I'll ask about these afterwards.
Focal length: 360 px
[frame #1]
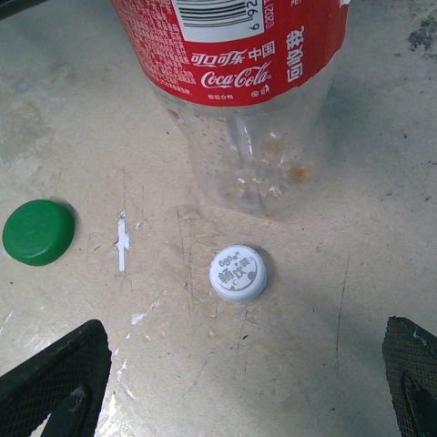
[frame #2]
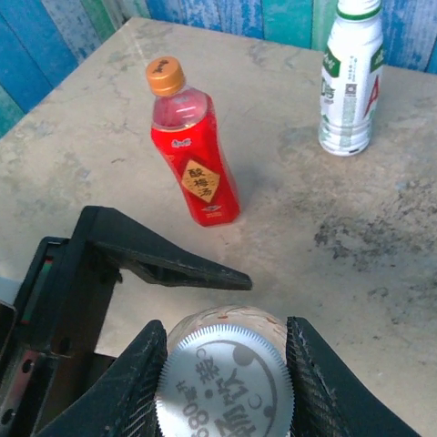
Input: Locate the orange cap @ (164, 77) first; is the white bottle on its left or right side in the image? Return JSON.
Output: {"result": "right"}
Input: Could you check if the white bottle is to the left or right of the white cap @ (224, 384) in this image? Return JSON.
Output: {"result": "right"}
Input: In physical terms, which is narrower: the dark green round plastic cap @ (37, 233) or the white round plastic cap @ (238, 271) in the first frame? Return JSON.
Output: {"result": "white round plastic cap"}
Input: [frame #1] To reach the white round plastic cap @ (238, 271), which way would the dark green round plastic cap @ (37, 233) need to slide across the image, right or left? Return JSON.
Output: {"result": "right"}
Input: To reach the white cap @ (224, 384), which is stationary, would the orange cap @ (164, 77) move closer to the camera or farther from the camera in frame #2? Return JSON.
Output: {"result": "closer"}
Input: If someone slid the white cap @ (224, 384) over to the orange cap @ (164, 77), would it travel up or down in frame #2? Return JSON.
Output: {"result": "up"}
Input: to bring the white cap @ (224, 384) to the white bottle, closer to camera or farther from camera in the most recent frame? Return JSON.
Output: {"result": "farther"}
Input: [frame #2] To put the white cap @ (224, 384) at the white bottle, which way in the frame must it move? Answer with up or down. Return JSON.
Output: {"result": "up"}
